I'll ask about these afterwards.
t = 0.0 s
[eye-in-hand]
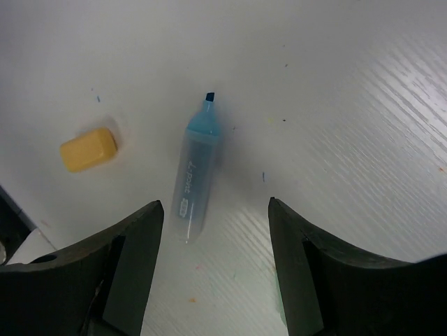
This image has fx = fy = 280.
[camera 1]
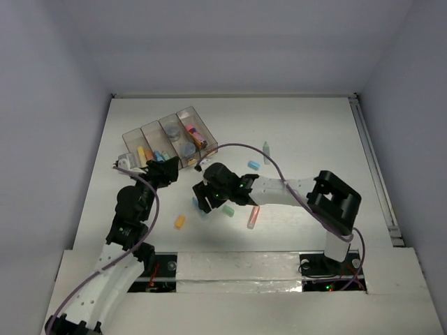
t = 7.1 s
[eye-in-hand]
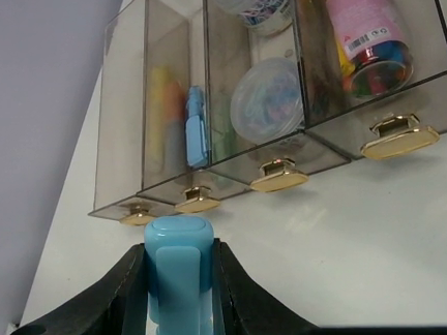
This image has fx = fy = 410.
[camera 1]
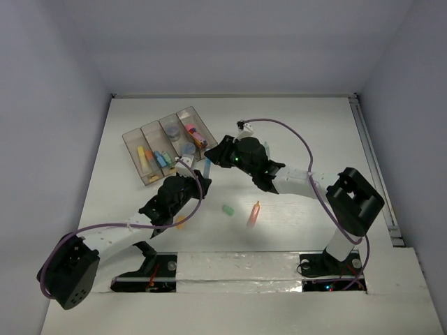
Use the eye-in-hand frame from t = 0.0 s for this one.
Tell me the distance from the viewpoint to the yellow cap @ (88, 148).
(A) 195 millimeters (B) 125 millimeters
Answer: A
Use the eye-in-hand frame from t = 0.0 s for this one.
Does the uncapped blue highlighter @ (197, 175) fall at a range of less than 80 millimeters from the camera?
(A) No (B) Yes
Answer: A
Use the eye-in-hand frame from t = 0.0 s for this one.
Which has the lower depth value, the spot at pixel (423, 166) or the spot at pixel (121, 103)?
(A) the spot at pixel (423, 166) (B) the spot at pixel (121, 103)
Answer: A
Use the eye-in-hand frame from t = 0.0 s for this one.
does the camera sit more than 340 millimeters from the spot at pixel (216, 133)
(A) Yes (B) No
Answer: B
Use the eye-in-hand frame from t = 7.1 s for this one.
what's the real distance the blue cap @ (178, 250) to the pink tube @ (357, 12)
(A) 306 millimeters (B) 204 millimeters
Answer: B
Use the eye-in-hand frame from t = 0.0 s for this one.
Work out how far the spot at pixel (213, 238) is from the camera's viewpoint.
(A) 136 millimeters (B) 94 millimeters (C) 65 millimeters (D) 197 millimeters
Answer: D
